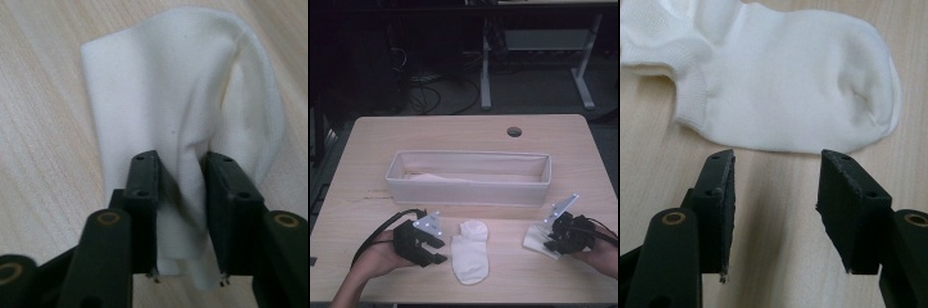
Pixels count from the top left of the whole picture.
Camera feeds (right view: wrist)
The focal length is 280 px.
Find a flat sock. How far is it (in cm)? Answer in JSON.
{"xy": [783, 82], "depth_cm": 15.2}
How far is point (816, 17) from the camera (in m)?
0.164
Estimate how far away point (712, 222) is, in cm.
7.4
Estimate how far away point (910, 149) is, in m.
0.148
